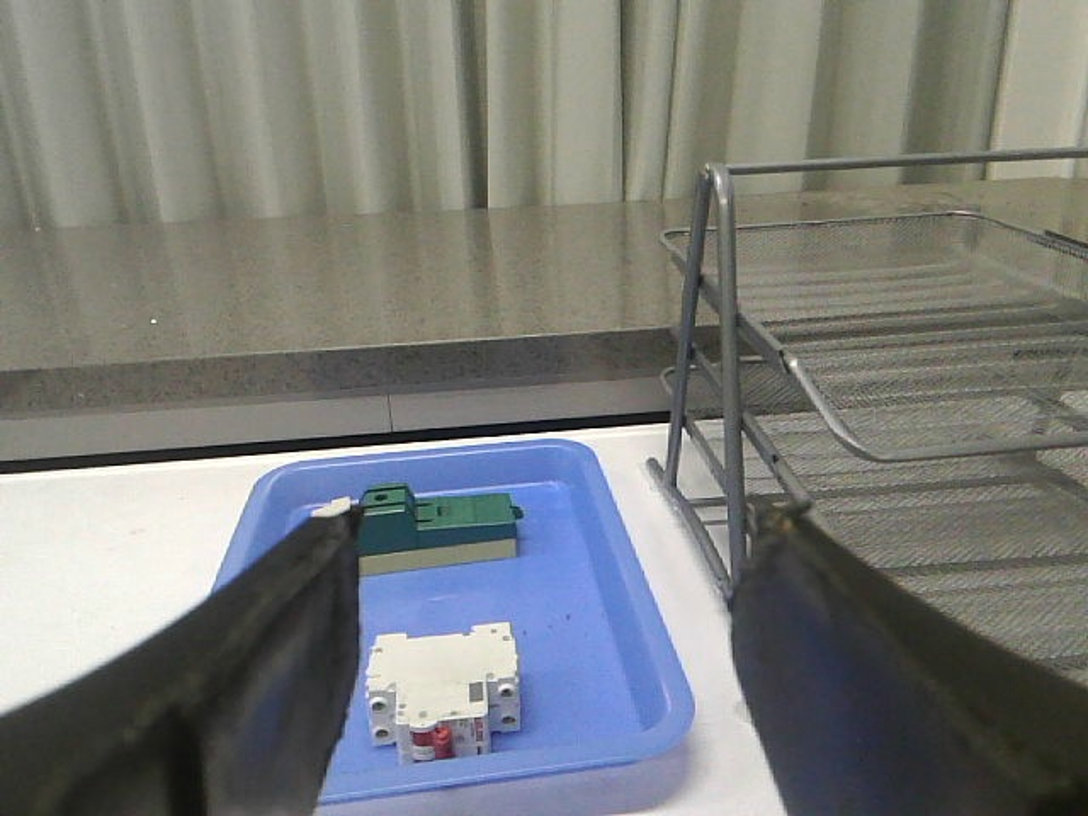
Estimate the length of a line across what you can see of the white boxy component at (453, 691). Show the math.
Real size ~ 7.5 cm
Edges: (368, 701), (518, 685)
Size in pixels = sqrt((518 - 368)**2 + (701 - 685)**2) = 151 px
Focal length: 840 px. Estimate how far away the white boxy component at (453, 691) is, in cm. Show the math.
Depth = focal length * real size / size in pixels = 840 * 7.5 / 151 = 41.7 cm
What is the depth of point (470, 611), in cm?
52.8
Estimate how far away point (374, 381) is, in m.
0.724
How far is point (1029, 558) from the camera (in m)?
0.533
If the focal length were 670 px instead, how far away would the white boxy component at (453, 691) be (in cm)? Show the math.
Depth = focal length * real size / size in pixels = 670 * 7.5 / 151 = 33.3 cm
